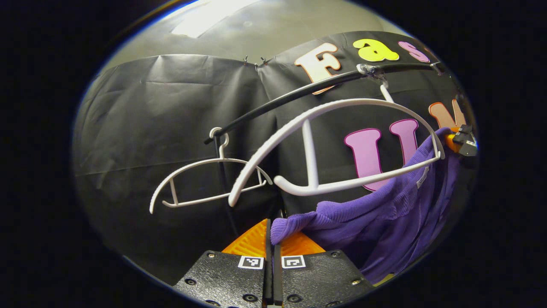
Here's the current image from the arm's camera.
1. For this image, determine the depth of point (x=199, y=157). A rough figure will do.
39 centimeters.
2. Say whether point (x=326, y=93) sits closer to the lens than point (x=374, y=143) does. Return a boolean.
False
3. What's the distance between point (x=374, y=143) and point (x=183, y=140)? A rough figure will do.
66 centimeters.
